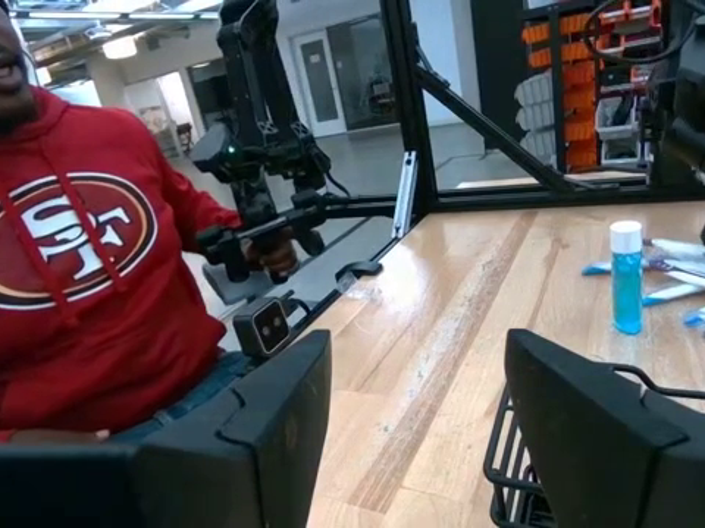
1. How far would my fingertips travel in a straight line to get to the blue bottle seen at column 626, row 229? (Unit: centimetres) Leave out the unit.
31.8
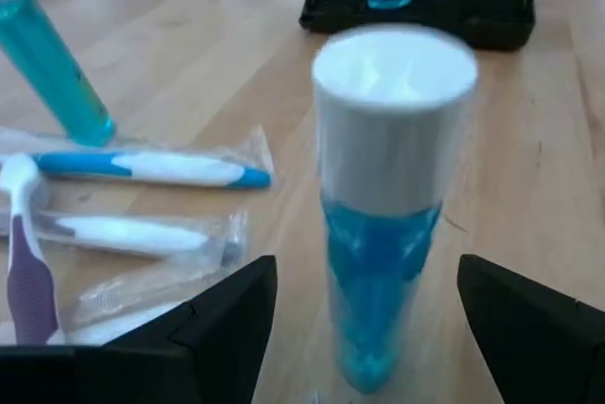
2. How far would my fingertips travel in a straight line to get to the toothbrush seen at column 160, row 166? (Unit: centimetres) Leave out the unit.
10.6
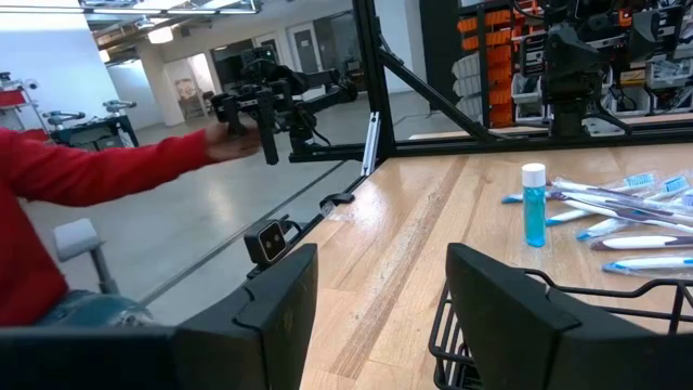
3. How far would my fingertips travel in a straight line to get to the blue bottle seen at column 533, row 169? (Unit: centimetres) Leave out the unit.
31.8
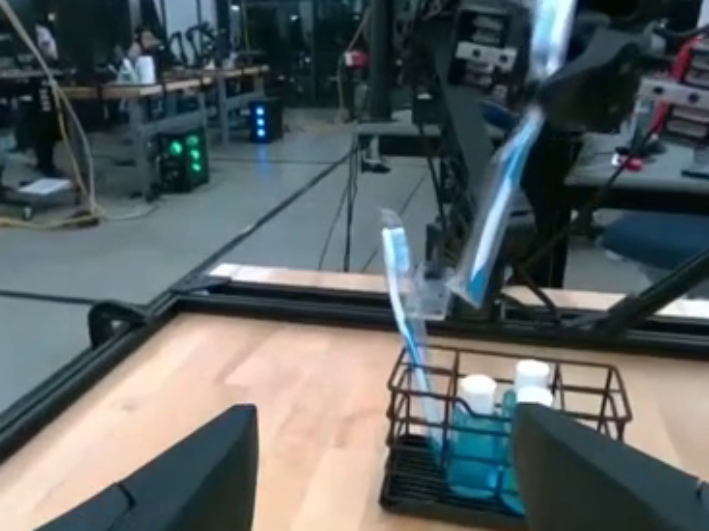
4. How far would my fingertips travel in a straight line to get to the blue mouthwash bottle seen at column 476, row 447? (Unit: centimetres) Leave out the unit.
32.7
